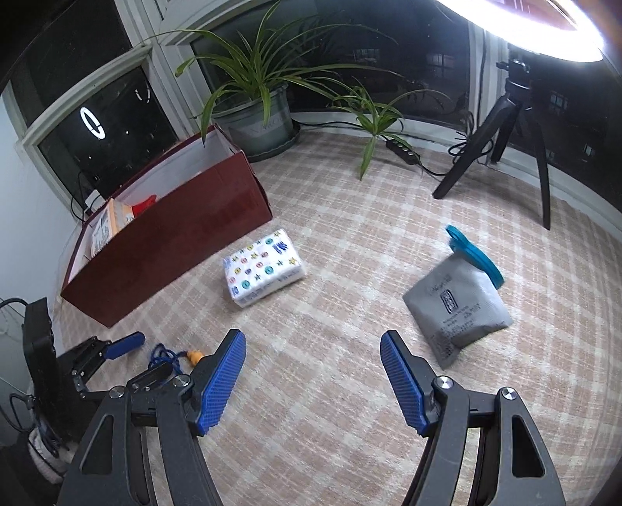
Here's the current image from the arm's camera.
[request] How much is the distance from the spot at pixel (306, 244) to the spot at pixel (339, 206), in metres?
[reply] It comes to 0.067 meters.
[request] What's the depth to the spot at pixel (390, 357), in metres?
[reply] It's roughly 0.101 meters from the lens.
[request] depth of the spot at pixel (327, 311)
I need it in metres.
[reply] I'd estimate 0.210 meters.
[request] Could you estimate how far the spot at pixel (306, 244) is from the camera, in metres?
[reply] The camera is 0.258 meters from the spot at pixel (306, 244).
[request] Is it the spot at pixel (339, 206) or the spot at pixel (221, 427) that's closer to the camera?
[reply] The spot at pixel (221, 427).
